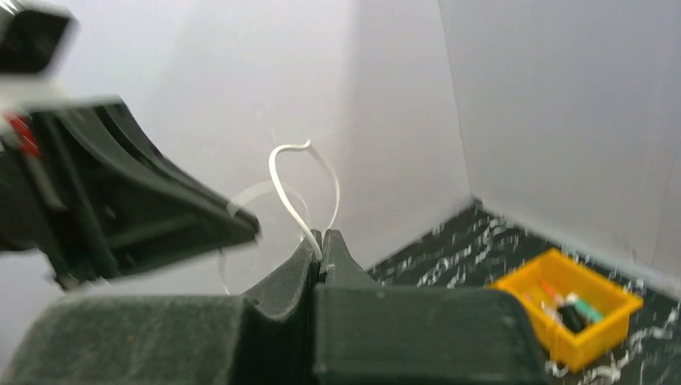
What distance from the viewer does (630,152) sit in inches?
20.75

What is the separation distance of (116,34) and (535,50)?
666mm

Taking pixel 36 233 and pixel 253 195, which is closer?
pixel 36 233

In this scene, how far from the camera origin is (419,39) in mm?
712

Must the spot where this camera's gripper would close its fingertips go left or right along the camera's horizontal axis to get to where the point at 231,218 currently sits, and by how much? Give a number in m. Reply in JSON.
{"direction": "left", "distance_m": 0.057}

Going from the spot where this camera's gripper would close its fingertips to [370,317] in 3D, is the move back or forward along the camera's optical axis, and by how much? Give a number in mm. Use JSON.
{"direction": "back", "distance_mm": 117}

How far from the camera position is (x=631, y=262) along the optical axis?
0.597 metres

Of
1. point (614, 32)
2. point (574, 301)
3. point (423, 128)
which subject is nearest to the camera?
point (614, 32)

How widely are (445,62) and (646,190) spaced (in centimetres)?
43.7

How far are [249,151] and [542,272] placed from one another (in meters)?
0.570

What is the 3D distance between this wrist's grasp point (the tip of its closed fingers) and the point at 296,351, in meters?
0.096

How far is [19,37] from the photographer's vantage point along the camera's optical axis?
168mm

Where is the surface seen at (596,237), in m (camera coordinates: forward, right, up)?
(0.643, 0.476, -0.078)

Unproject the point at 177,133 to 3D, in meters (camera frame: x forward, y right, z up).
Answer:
(0.584, -0.276, 0.105)

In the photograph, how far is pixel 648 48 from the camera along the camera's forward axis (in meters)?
0.453

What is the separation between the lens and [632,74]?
481 mm

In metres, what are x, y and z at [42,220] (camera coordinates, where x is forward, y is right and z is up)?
(0.175, -0.152, -0.012)

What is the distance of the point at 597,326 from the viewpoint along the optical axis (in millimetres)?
453

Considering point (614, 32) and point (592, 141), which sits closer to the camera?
point (614, 32)

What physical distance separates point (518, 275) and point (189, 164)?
0.608m

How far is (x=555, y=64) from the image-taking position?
0.568 meters

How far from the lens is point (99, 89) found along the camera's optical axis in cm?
52.0

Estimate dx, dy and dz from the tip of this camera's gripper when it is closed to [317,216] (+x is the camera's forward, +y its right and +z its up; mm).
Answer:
(601, -43, -27)

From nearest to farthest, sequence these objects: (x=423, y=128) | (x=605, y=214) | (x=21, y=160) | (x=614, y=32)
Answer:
(x=21, y=160)
(x=614, y=32)
(x=605, y=214)
(x=423, y=128)

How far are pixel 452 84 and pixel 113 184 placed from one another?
0.743 meters

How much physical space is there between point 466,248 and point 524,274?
0.160 meters

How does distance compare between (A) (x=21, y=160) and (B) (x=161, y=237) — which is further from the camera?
(B) (x=161, y=237)
